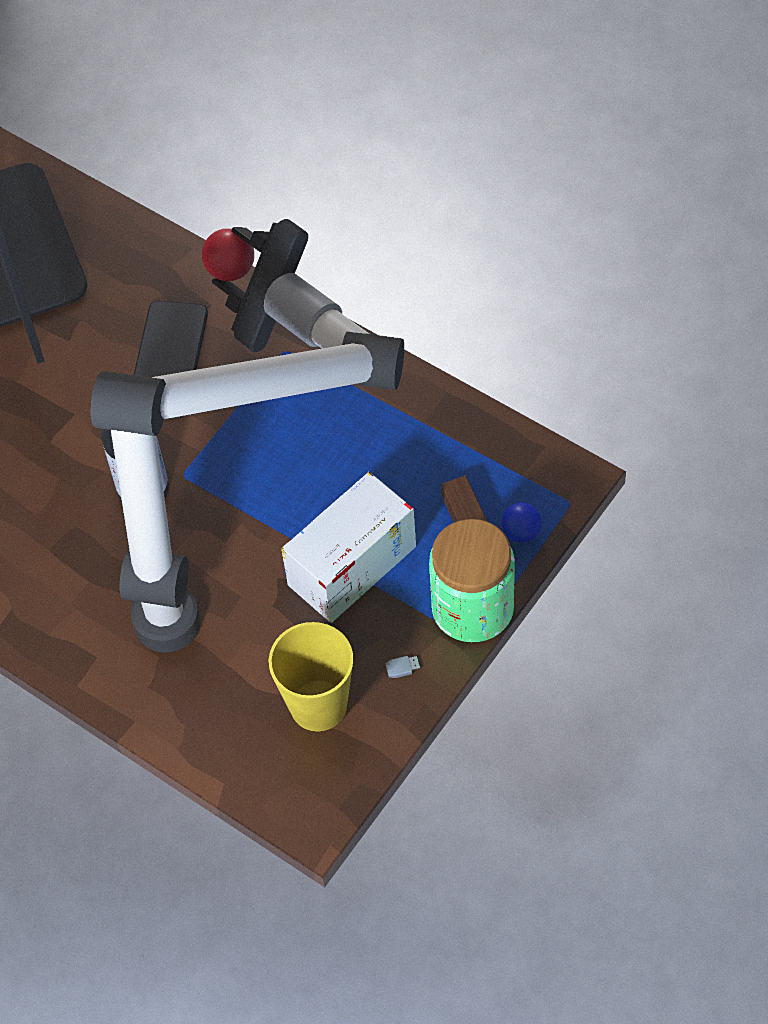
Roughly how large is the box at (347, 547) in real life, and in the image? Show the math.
Real size ≈ 15.1 cm
Edge pixels: (297, 593), (402, 499)
Size in pixels = √((402 - 297)² + (593 - 499)²) = 141 px
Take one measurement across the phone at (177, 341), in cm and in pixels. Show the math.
Real size ≈ 6.9 cm
Edge pixels: (143, 334), (200, 346)
Size in pixels = √((200 - 143)² + (346 - 334)²) = 58 px
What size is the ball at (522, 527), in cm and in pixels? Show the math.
Real size ≈ 4.1 cm
Edge pixels: (522, 503), (522, 542)
Size in pixels = 542 - 503 = 39 px
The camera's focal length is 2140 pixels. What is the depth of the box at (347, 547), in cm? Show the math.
Depth = focal length × real size / size in pixels = 2140 × 15.1 / 141 = 229.2 cm
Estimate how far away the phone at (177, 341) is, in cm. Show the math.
Depth = focal length × real size / size in pixels = 2140 × 6.9 / 58 = 254.6 cm
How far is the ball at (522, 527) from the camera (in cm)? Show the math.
Depth = focal length × real size / size in pixels = 2140 × 4.1 / 39 = 225.0 cm
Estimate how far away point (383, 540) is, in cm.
223.1
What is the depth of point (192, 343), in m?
2.447
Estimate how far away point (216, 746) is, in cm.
220.0
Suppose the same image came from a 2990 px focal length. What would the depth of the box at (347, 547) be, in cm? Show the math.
Depth = focal length × real size / size in pixels = 2990 × 15.1 / 141 = 320.2 cm
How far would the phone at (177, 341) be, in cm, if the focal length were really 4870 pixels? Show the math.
Depth = focal length × real size / size in pixels = 4870 × 6.9 / 58 = 579.4 cm
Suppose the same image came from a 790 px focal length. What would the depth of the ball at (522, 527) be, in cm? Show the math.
Depth = focal length × real size / size in pixels = 790 × 4.1 / 39 = 83.1 cm
